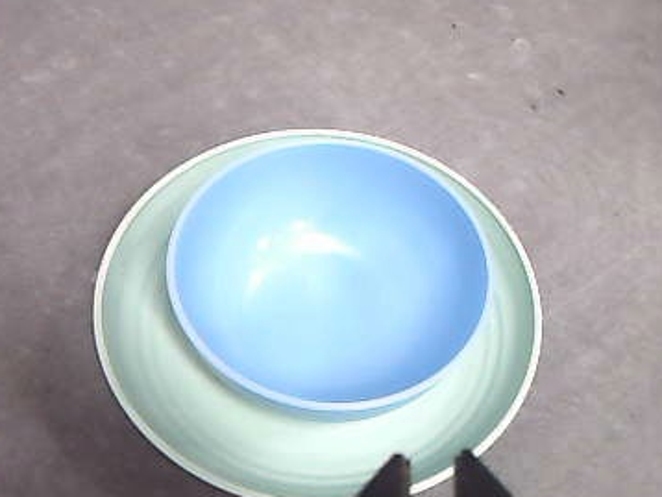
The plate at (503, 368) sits 0.37 m from the camera.
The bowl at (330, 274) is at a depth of 0.41 m.
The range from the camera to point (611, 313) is 0.42 m.
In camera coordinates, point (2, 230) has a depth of 0.42 m.
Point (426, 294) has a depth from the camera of 0.39 m.
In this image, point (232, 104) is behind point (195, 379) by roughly 0.12 m.
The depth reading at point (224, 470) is 0.34 m.
